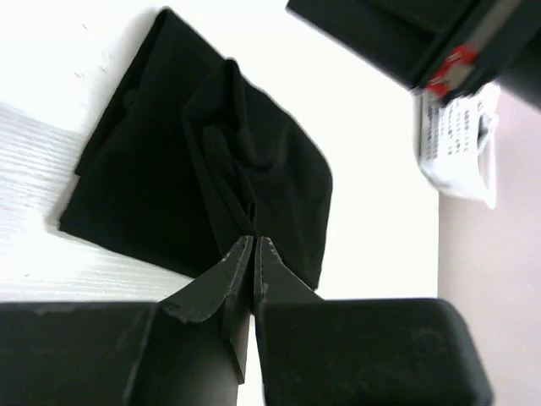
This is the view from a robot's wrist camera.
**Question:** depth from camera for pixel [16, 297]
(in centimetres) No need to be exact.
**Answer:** 16

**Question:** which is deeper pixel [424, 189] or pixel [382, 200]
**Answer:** pixel [424, 189]

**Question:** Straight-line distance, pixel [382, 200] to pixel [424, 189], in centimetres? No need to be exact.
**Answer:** 23

